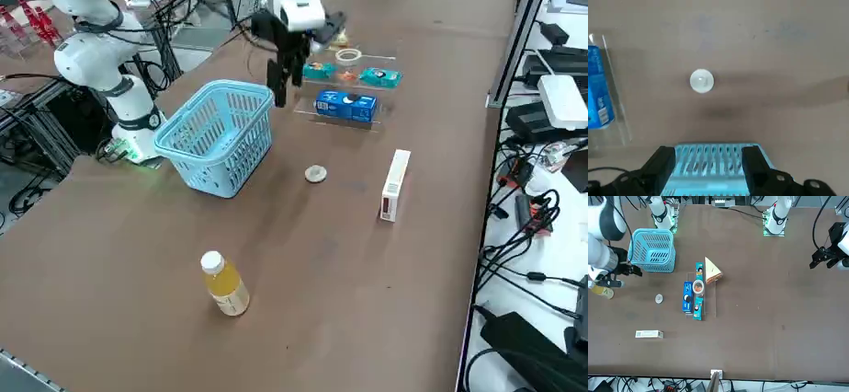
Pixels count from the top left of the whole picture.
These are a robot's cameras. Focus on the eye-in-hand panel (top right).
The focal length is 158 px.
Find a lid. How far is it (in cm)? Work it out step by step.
Location: (702, 80)
Edges: (689, 80), (714, 80)
Apparent size = 714 - 689 = 25 px
Real size: about 6.2 cm
Distance from the camera = focal length * real size / apparent size = 158 * 6.2 / 25 = 39.2 cm
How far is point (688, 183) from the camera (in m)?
0.27
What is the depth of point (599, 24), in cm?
36.3
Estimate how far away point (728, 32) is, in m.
0.37
